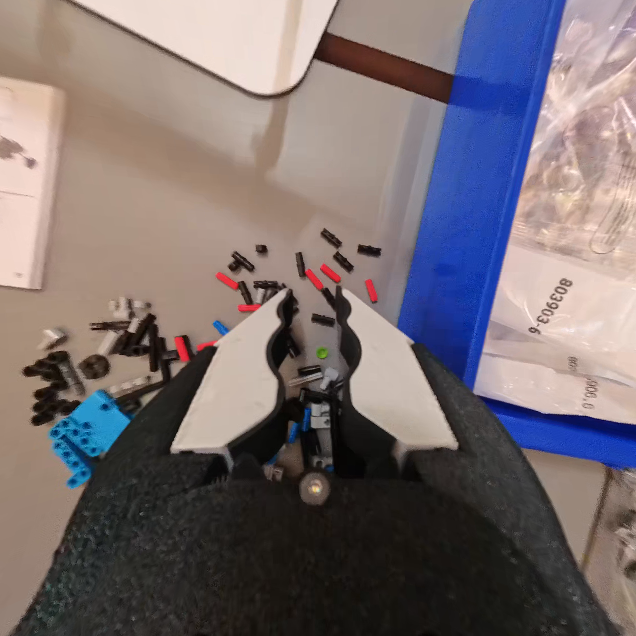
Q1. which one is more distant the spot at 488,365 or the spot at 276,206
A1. spot at 276,206

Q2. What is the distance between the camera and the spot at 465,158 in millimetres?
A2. 137

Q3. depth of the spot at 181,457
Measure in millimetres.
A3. 61

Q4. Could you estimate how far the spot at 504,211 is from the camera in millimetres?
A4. 91

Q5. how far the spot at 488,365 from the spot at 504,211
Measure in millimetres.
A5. 99

